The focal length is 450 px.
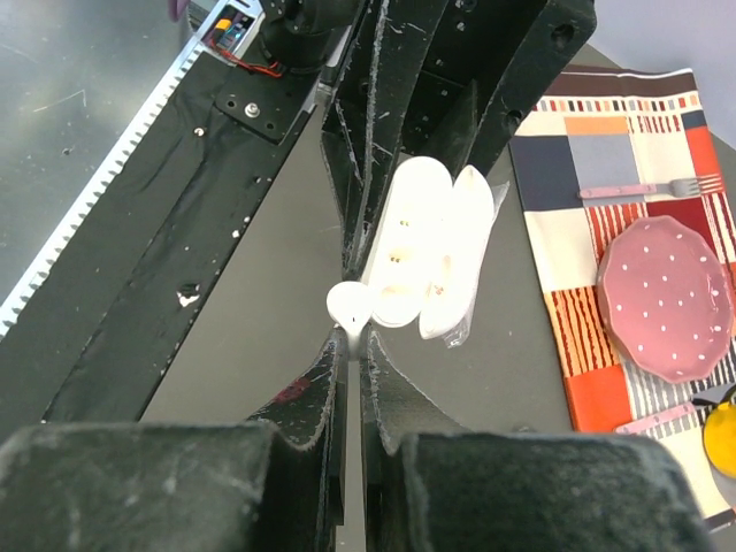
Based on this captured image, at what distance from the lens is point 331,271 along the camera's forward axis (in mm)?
428

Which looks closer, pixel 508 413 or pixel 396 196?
pixel 396 196

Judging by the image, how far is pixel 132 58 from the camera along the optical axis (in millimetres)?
402

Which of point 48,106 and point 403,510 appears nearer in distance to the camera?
point 403,510

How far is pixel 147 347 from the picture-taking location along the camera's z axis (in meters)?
0.367

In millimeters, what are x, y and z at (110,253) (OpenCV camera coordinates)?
(-212, -22, 369)

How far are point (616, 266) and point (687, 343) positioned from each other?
130 mm

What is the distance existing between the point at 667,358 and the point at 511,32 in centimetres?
49.7

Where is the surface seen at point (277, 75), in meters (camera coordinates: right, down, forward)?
(-0.087, -0.197, 0.433)

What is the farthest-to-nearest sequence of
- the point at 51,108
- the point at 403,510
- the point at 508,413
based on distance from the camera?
1. the point at 508,413
2. the point at 51,108
3. the point at 403,510

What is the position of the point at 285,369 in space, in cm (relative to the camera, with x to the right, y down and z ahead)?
(-7.3, 8.0, 40.0)

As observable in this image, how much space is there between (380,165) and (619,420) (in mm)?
466

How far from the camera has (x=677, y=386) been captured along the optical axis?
526 millimetres

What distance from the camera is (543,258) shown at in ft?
1.639

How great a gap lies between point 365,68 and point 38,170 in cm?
32.4

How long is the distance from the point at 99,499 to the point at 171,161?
41.3 cm

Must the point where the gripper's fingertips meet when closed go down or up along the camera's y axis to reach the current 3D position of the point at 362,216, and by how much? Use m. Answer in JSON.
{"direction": "up", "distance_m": 0.045}

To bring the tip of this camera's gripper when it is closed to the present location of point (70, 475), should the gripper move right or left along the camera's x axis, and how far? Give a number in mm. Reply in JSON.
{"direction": "left", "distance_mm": 17}

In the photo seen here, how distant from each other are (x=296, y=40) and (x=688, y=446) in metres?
0.604

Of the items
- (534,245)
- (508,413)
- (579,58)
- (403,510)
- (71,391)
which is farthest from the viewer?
(579,58)

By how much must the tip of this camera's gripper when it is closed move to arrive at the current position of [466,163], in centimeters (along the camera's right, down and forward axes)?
(4.3, -6.6, 2.9)

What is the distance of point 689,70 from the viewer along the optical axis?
0.610 m

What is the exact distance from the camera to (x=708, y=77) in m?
0.620

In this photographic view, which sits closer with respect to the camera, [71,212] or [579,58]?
[71,212]

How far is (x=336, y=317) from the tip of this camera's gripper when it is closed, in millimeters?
12

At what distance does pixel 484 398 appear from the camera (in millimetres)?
453

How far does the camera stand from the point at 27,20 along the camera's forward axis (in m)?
0.380
